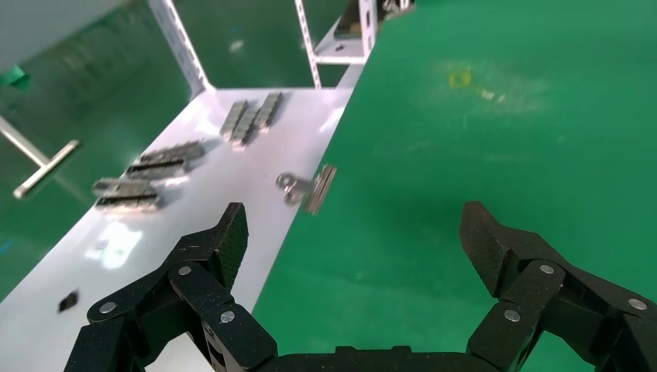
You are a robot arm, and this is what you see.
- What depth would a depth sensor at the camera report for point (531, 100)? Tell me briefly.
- 453mm or so.
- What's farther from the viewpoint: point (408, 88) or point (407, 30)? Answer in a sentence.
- Point (407, 30) is more distant.
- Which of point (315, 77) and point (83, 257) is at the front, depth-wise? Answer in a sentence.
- I'd say point (83, 257).
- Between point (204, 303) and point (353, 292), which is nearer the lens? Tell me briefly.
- Closer: point (204, 303)
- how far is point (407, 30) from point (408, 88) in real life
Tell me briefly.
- Best guess: 201mm.
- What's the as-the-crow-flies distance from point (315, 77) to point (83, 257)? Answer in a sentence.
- The distance is about 1393mm.
